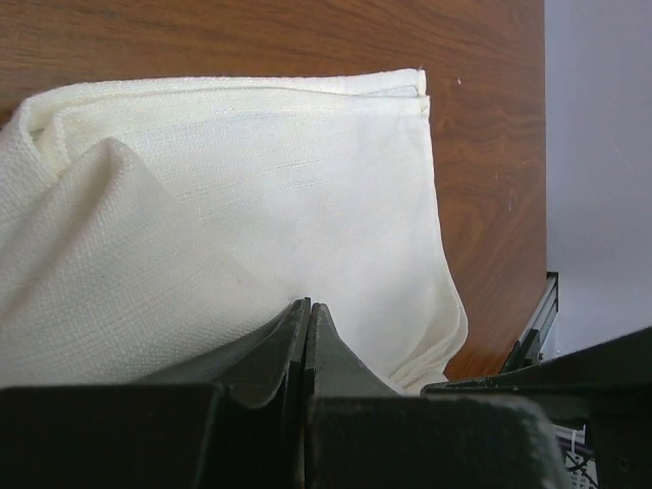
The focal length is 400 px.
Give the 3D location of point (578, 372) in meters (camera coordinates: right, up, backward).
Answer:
(0.093, -0.047, -0.148)

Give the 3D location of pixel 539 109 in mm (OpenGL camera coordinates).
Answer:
(287, 192, -545)

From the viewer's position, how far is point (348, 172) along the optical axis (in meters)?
0.183

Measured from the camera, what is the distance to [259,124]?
14.1cm

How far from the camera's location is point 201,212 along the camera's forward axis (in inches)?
4.89

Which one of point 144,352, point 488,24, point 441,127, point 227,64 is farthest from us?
point 488,24

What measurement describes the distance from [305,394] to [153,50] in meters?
0.102

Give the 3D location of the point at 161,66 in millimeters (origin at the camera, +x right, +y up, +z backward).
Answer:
(-49, 52, -113)

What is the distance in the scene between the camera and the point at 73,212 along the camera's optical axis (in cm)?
9.3

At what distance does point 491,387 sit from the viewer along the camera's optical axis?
166 millimetres

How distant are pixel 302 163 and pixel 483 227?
0.810 ft

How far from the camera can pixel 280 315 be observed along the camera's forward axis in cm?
14.9

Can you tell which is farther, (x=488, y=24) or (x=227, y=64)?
(x=488, y=24)

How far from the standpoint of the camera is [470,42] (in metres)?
0.314

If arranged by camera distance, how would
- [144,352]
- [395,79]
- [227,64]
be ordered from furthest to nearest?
[395,79] > [227,64] > [144,352]

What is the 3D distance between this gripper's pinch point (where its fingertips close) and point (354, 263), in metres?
0.047

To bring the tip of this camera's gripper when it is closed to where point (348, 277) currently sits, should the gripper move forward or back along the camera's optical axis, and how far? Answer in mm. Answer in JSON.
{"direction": "forward", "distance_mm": 38}

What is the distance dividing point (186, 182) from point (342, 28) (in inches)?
4.39

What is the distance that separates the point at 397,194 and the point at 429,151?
0.048 m

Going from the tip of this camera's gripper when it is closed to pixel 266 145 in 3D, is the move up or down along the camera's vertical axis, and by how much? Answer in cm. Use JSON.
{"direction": "up", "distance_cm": 6.2}

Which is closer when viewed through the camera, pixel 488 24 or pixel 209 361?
pixel 209 361

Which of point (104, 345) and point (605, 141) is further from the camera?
point (605, 141)

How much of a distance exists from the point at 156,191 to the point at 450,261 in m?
0.231

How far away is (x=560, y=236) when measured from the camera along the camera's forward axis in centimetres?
66.4

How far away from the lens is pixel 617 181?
59.8 cm

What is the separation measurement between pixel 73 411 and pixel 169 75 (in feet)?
0.353

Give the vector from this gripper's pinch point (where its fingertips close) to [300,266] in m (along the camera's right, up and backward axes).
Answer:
(-0.005, 0.017, -0.012)
